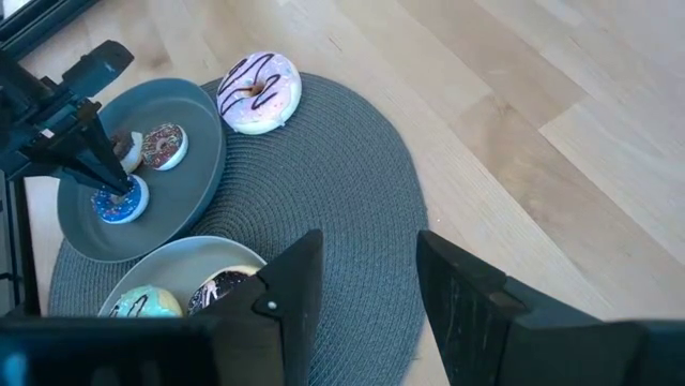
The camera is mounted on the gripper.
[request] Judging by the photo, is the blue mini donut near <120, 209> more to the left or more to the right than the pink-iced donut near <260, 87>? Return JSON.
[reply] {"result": "left"}
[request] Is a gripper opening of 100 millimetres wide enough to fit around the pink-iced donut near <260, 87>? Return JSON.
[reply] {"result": true}
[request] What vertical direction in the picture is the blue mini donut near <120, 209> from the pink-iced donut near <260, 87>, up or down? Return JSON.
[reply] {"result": "down"}
